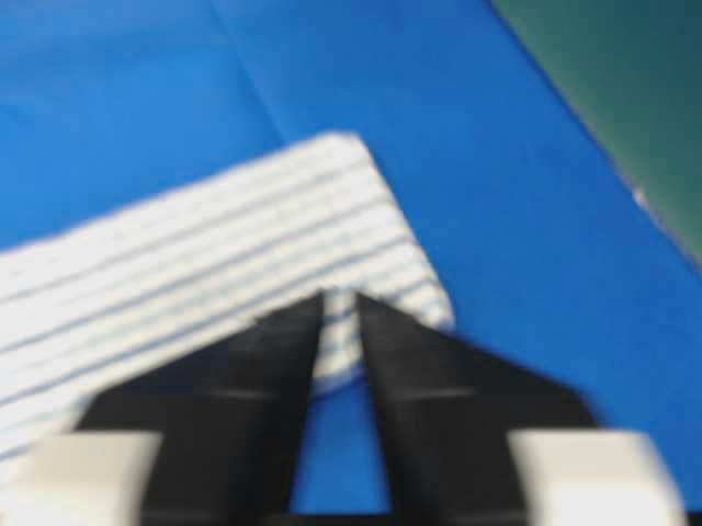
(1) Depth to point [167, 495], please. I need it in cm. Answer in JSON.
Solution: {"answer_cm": 7.8}
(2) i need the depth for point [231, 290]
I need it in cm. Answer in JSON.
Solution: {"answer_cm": 37.4}
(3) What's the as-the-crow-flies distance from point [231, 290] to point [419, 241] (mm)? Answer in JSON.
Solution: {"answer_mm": 105}
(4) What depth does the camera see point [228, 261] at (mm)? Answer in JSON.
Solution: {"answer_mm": 384}
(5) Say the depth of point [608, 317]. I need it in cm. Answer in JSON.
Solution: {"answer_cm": 36.2}
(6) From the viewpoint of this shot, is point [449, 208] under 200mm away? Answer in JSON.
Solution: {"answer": false}
